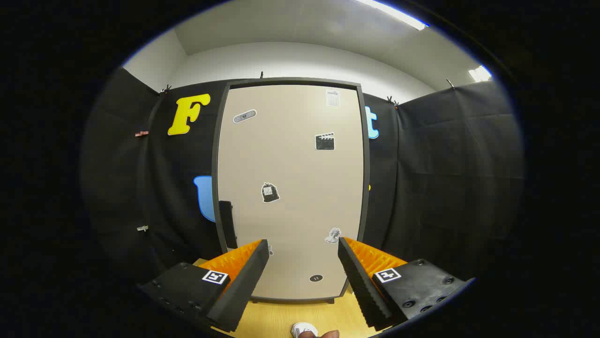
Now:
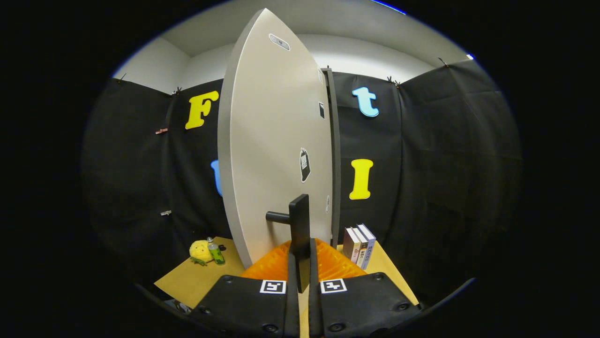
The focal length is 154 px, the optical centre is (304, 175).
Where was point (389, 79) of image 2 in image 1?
[389, 98]
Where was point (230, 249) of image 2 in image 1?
hidden
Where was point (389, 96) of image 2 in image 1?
[387, 116]
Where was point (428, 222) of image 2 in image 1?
[420, 242]
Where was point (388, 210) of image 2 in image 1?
[379, 231]
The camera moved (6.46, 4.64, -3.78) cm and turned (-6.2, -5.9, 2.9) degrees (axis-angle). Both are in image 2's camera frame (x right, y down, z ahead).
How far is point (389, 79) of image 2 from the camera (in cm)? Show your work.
In image 1: (389, 98)
Lens distortion: too large to triangulate
Depth by eye ≈ 87.6 cm
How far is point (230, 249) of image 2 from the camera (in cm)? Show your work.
In image 1: hidden, so can't triangulate
Depth by eye ≈ 78.2 cm
